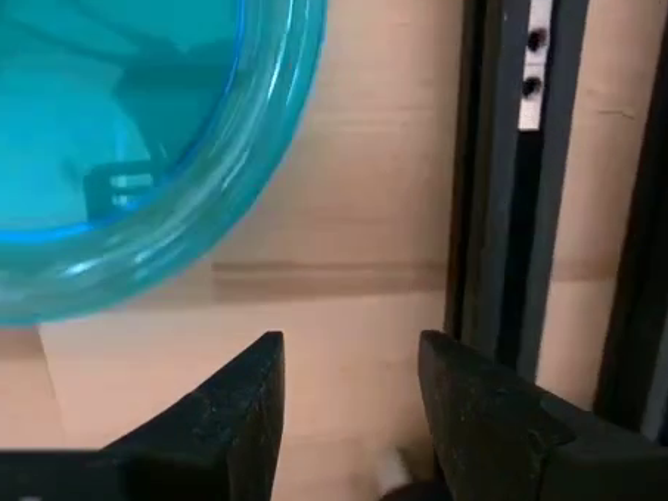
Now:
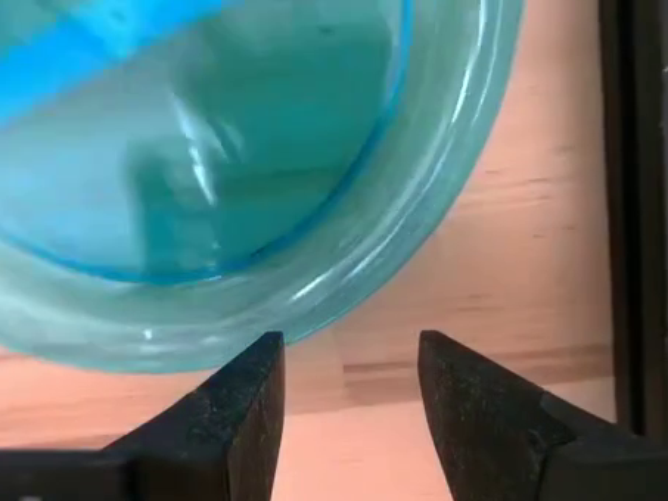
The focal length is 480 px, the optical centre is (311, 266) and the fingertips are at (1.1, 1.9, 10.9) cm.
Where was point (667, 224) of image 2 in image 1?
[491, 154]
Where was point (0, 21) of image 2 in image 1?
out of view
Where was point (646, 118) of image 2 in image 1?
[488, 60]
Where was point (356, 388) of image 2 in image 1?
[224, 287]
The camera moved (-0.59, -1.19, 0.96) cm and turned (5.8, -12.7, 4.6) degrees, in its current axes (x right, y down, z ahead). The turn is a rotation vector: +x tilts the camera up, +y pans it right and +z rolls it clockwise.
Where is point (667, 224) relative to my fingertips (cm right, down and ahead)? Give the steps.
Same point in image 1: (491, 154)
Lens distortion: small
With the camera's turn undone = (491, 154) rotated by (-5.8, 12.7, -4.6) degrees = (611, 175)
Shift in x = 611 - 667 = -56 px
Pixels from centre = 611 - 311 = 300 px
Depth = (focal length * move right - pixels from centre * move ahead) / shift = (480 * (-0.59) - 300 * 0.96) / (-56) = (-283.2 - 288) / (-56) = -571.2 / (-56) = 10.2 cm
Right of the camera = (x - centre x) * depth / focal length = (667 - 311) * 10.2 / 480 = 7.6 cm
Down from the camera = (y - centre y) * depth / focal length = (224 - 266) * 10.2 / 480 = -0.9 cm
From the fingertips = (right, down, depth) - fingertips = (7.6, -0.9, 10.2) - (1.1, 1.9, 10.9) = (6.5, -2.8, -0.7) cm
Would closing now pinch that exact spot? no
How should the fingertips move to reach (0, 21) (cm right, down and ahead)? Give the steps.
Same point in image 1: out of view, so can't triangulate
Depth by eye ~ 11.5 cm
Right of the camera ~ -7.6 cm
Down from the camera ~ -6.0 cm
From the fingertips = (right, down, depth) - fingertips = (-7.6, -6.0, 11.5) - (1.1, 1.9, 10.9) = (-8.7, -7.9, 0.6) cm
Would closing now pinch that exact spot? no
